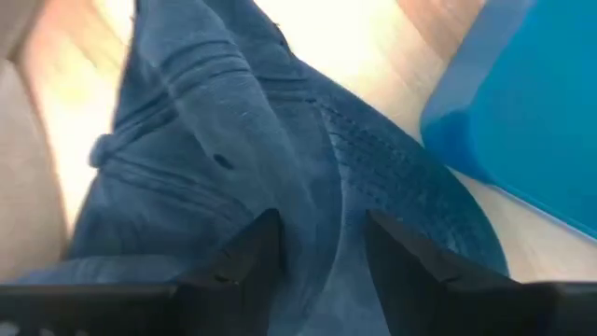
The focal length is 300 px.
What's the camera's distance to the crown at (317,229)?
I'd say 12.6 centimetres.

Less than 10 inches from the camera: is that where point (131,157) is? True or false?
true

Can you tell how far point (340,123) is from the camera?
Looks like 13.0 centimetres.

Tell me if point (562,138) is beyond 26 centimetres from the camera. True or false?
false

